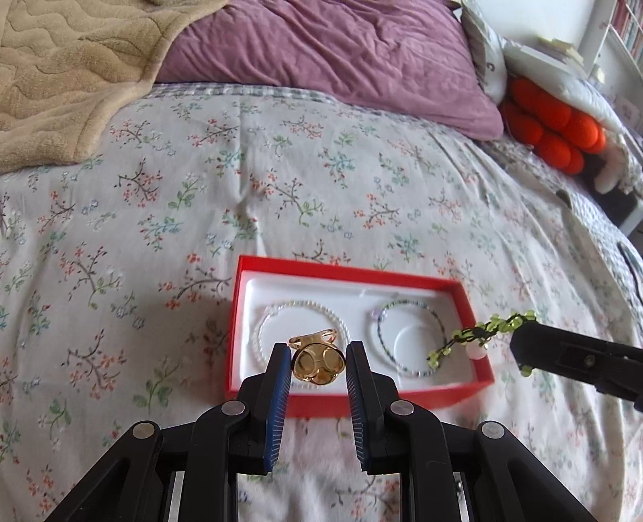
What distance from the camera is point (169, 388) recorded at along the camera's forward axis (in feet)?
0.547

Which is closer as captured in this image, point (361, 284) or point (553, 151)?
point (361, 284)

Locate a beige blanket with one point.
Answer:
[61, 72]

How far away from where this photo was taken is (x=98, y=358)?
16.2 centimetres

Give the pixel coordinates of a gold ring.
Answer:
(318, 359)

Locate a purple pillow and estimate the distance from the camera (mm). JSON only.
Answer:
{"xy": [321, 52], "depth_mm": 456}

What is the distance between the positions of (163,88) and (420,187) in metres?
0.478

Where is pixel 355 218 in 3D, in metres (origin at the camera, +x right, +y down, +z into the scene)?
(0.037, -0.057, 0.321)

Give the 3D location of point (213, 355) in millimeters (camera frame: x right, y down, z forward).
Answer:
(-77, 61, 193)

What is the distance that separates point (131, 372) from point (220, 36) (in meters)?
0.547

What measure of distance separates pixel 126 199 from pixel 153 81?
0.311 metres

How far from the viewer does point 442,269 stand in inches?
12.10

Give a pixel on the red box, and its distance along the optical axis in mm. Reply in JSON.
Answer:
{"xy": [324, 405], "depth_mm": 160}

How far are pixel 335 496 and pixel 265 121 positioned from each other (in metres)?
0.397

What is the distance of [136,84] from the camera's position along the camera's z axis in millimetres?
335

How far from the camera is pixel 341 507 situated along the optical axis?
147mm

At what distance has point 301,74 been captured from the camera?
465 millimetres

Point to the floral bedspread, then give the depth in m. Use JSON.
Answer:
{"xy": [281, 193], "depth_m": 0.301}

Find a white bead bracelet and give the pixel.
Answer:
(281, 311)

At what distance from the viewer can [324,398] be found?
0.147m

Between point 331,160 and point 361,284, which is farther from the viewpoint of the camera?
point 331,160

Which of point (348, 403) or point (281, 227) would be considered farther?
point (281, 227)

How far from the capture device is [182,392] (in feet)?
0.552
